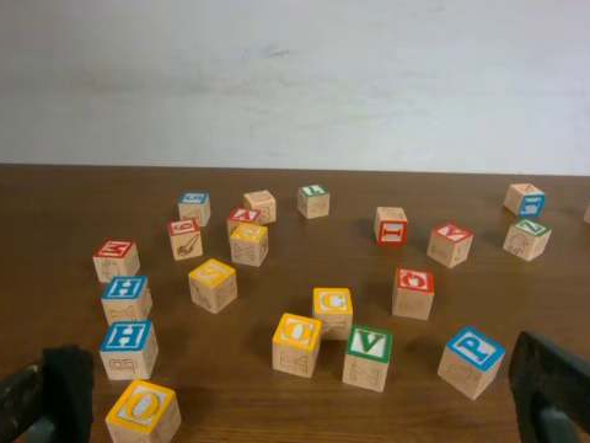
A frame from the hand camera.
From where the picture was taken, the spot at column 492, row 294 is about 0.376 m away.
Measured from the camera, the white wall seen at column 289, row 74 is 0.554 m away.
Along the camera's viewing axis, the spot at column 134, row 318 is 0.325 m out.
